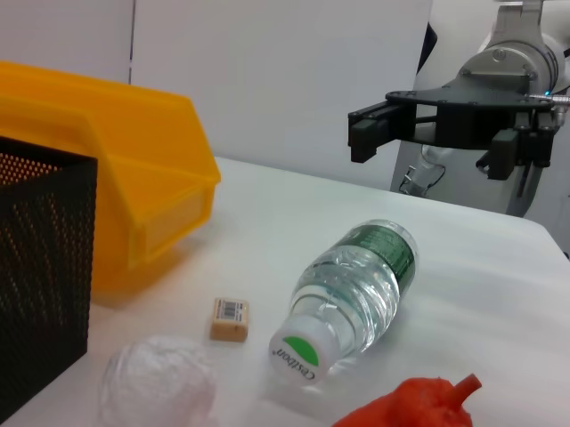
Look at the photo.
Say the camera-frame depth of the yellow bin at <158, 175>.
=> 452 mm
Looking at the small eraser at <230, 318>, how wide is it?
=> 21 mm
